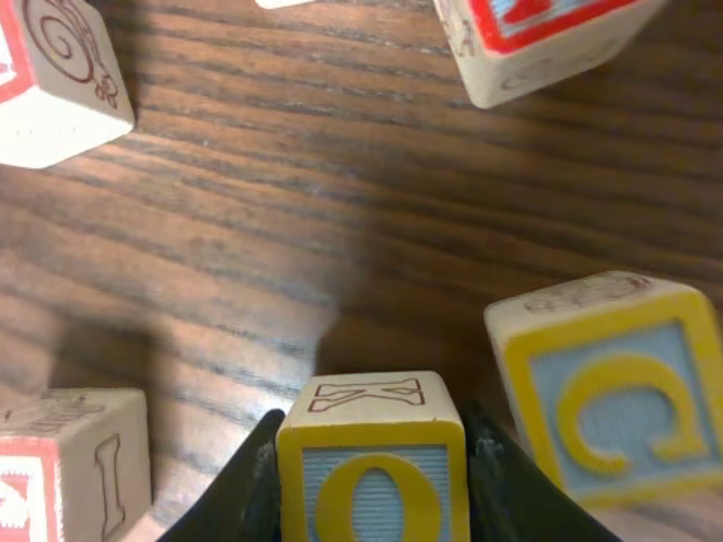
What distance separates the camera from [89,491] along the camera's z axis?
0.096 metres

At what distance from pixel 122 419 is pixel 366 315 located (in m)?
0.059

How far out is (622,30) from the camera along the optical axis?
79 mm

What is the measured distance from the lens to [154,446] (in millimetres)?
118

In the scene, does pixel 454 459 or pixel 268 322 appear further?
pixel 268 322

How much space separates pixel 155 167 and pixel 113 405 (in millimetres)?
55

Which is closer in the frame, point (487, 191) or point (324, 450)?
point (324, 450)

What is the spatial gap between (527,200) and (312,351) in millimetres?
57

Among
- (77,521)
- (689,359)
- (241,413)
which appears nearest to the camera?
(689,359)

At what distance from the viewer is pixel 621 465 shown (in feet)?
0.239

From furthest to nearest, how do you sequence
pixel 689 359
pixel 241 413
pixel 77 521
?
pixel 241 413, pixel 77 521, pixel 689 359

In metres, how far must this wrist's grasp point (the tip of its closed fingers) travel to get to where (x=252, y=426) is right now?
0.031

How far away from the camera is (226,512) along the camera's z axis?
0.202 feet

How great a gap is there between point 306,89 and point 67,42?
1.90 inches

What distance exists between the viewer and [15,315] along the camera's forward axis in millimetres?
122

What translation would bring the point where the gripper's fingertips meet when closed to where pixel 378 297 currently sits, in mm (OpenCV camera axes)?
(4, -29, 12)

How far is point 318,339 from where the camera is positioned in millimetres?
110

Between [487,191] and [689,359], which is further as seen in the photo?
[487,191]

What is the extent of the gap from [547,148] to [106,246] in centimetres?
10.3

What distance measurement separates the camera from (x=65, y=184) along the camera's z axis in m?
0.118

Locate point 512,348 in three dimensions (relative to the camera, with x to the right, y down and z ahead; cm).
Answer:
(2.3, 1.2, 7.4)

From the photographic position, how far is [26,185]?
119mm

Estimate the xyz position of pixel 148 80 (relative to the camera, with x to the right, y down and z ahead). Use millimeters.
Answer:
(-50, -44, 113)

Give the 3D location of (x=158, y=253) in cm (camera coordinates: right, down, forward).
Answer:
(-4.8, -0.4, 11.5)

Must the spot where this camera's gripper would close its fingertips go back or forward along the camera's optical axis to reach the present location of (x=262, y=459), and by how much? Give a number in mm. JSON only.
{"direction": "back", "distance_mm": 20}

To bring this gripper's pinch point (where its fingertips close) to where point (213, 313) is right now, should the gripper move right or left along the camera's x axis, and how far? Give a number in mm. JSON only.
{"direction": "left", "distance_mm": 34}

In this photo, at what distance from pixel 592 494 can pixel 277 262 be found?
0.074 meters
